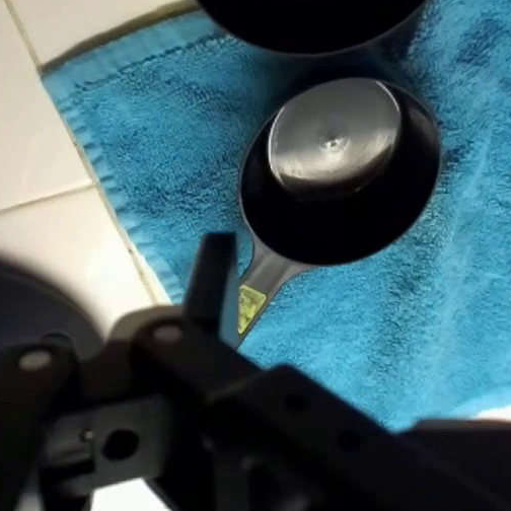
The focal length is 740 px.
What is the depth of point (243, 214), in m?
0.325
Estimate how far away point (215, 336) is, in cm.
11.9
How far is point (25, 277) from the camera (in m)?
0.383
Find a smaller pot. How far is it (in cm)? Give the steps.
Pixel: (342, 156)
Opposite edges: (269, 121), (358, 260)
Size in the image = √((358 − 269)² + (260 − 121)²) = 165 px
True size ≈ 7.4 cm
Depth = focal length × true size / size in the image = 740 × 7.4 / 165 = 33.2 cm
